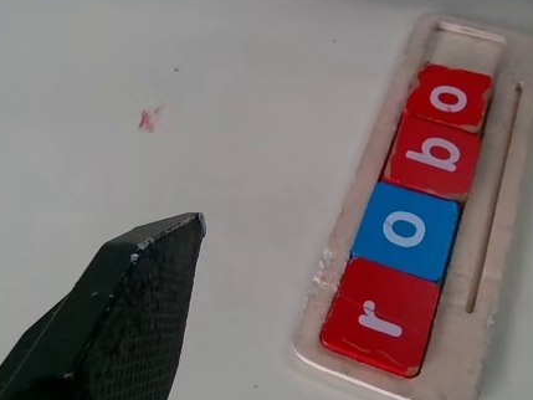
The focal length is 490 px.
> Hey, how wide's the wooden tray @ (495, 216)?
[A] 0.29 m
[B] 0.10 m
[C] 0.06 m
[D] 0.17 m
[C] 0.06 m
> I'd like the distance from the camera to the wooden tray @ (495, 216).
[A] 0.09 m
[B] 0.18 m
[B] 0.18 m
